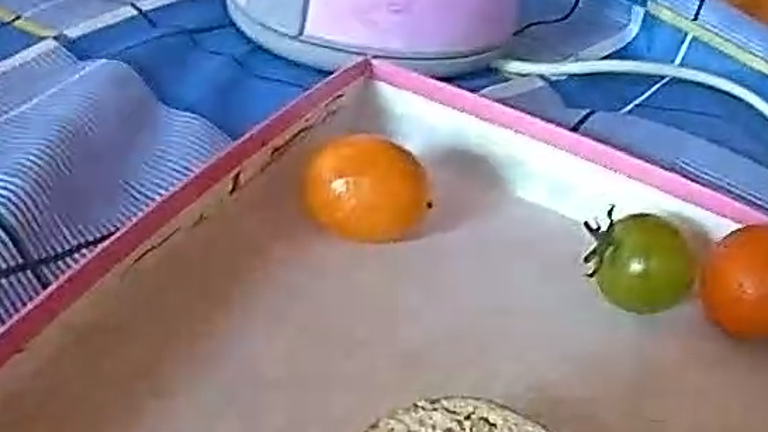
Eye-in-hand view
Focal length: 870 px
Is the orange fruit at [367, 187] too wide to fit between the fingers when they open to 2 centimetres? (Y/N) Y
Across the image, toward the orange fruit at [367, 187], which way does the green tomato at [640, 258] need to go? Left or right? left
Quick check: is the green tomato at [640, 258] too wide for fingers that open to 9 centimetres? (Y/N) N
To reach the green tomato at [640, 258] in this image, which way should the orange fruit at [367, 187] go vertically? down
